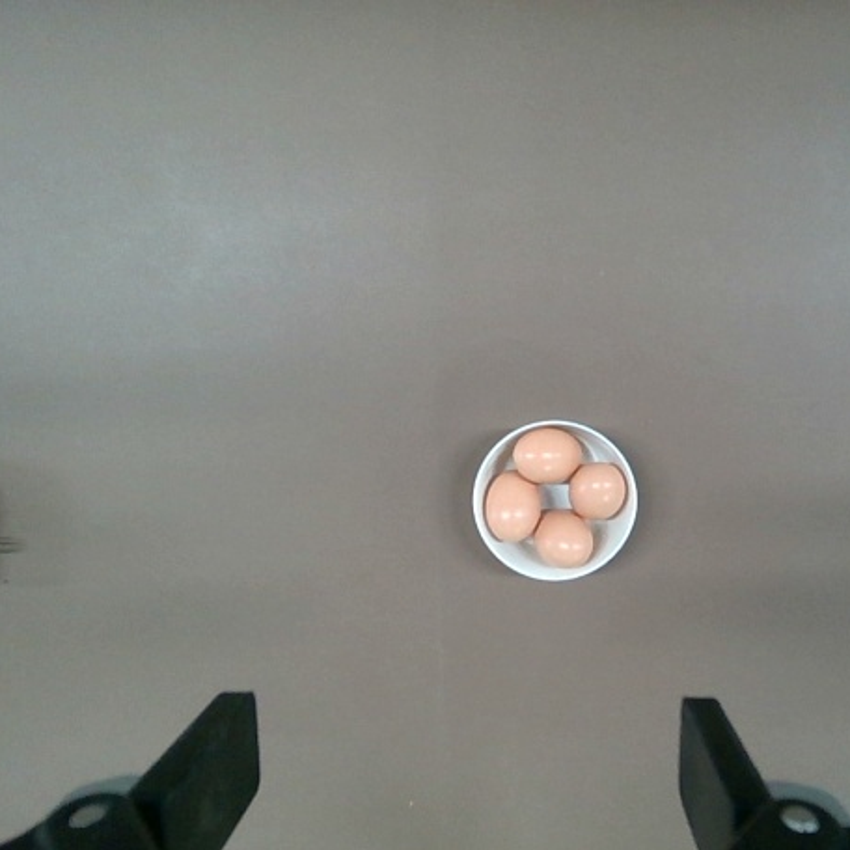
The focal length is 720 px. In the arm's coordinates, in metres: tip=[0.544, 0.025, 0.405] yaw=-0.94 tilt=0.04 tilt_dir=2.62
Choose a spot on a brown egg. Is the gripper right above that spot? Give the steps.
Brown egg: pixel (545, 452)
Going straight down, the gripper lands at: (522, 466)
Gap right in the picture ≈ 0.016 m
Gap up in the picture ≈ 0.010 m
Picture right, in the arm's axes = (cos(yaw), sin(yaw)) = (cos(-0.94), sin(-0.94)) = (0.590, -0.808)
Picture up, in the arm's axes = (-sin(yaw), cos(yaw)) = (0.808, 0.590)
Move = gap right · picture right + gap up · picture up = 0.016 · (0.590, -0.808) + 0.010 · (0.808, 0.590) = (0.018, -0.007) m
Target = tip + move = (0.544, 0.025) + (0.018, -0.007) = (0.562, 0.018) m
Distance to move = √(0.018² + (-0.007)²) = 0.019 m
Lined up (within 0.02 m)? 0.019 < 0.02, so yes
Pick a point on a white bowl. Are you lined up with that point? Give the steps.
White bowl: pixel (612, 532)
Going straight down, the gripper lands at: (522, 466)
Gap right in the picture ≈ 0.066 m
Gap up in the picture ≈ -0.052 m
Picture right, in the arm's axes = (cos(yaw), sin(yaw)) = (cos(-0.94), sin(-0.94)) = (0.590, -0.808)
Picture up, in the arm's axes = (-sin(yaw), cos(yaw)) = (0.808, 0.590)
Move = gap right · picture right + gap up · picture up = 0.066 · (0.590, -0.808) + (-0.052) · (0.808, 0.590) = (-0.003, -0.084) m
Target = tip + move = (0.544, 0.025) + (-0.003, -0.084) = (0.541, -0.059) m
Distance to move = √((-0.003)² + (-0.084)²) = 0.084 m
Lined up (within 0.02 m)? 0.084 ≥ 0.02, so no
